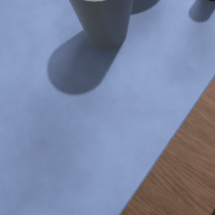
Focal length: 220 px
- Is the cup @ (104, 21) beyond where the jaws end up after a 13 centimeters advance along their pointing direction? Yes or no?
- Yes
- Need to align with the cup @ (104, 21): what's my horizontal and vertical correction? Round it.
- 0 centimeters to the right, then 3 centimeters up
